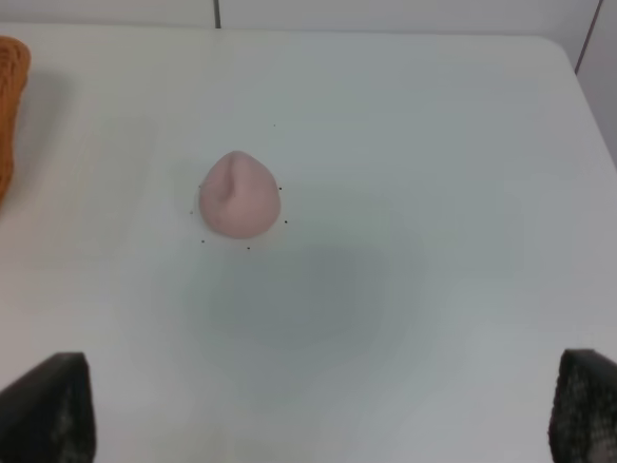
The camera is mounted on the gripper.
**Work out how far the surface at x=305, y=422 is from the camera's viewpoint. Roughly is fine.**
Roughly 396 mm.

**Depth comparison between the surface at x=137, y=8 and the peach @ x=238, y=195: which is farther?**
The surface at x=137, y=8.

**Does the surface at x=329, y=342 lie beyond 210 mm of the camera?**
Yes.

**What's the distance to the surface at x=189, y=24 from the camera position? Roughly is fine.**
Roughly 701 mm.

**How far do you reckon the peach @ x=238, y=195 is from the surface at x=305, y=422? Roughly is fine.**
Roughly 171 mm.

**Is the surface at x=514, y=18 more remote from the camera than the surface at x=567, y=283?**
Yes.

